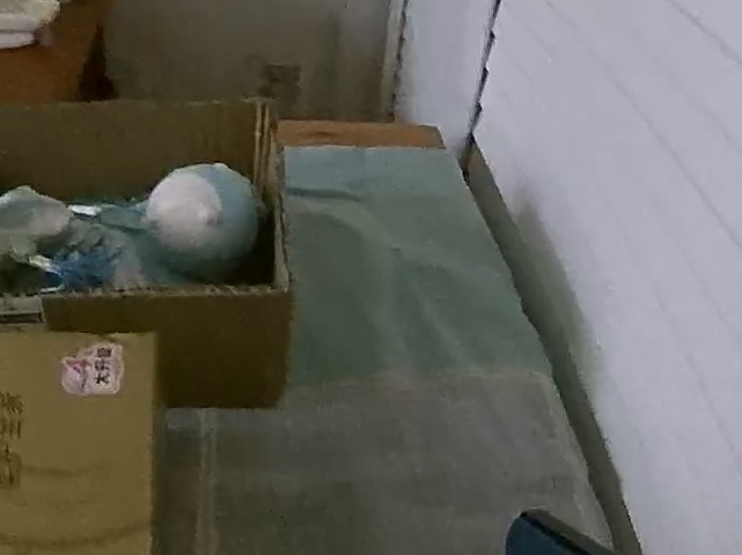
Q1. Is the blue-and-white plush ball farther from the left or right edge of the photo?
A1. right

Q2. To move the blue-and-white plush ball to the centre of the picture, should it be slid right or left?
A2. right

Q3. Hit the cardboard box at (32,436) sideways toward the nearest side edge of the frame. Which way is that, right or left?
A3. left

